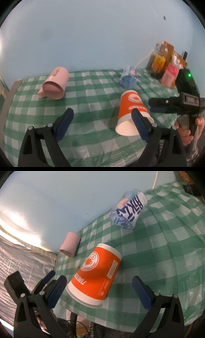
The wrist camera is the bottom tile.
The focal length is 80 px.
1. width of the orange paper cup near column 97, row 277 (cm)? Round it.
Approximately 6 centimeters.
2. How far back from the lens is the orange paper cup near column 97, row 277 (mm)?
Approximately 125 millimeters.
